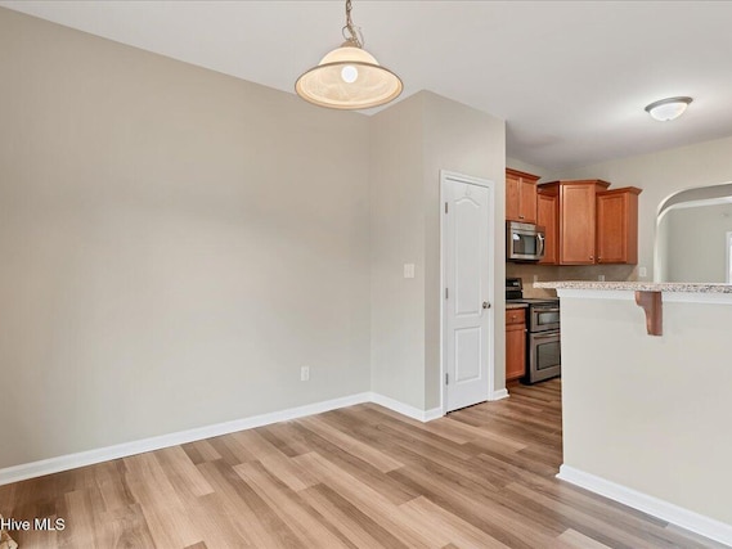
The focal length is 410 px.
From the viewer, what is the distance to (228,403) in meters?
3.18

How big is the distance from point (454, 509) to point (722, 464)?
1.27 meters

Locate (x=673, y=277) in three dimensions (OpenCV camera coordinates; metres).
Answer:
(4.32, 0.04, 5.80)

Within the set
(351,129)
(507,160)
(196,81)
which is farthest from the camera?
(507,160)

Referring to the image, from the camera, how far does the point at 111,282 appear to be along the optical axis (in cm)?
270

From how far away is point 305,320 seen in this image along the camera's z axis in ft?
11.8

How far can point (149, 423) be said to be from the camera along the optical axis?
285cm

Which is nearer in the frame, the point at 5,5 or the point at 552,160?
the point at 5,5

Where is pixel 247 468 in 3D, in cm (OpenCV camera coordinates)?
(-76, 124, 259)

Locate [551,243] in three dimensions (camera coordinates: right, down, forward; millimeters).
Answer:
(2531, -421, 5617)

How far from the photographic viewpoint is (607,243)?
5591 mm

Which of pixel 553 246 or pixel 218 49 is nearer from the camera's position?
pixel 218 49

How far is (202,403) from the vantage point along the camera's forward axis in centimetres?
306

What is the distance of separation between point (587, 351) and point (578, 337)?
0.09 m

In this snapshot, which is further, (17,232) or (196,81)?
(196,81)

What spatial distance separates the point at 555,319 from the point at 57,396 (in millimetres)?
4910

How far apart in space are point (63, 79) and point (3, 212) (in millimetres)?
933

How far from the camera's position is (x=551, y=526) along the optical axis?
201 cm

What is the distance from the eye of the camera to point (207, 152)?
3.10 m

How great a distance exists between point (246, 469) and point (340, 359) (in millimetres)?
1423

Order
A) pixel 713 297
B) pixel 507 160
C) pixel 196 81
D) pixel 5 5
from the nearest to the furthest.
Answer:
pixel 713 297, pixel 5 5, pixel 196 81, pixel 507 160

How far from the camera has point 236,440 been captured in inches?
119

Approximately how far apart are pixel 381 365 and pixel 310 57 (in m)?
2.71
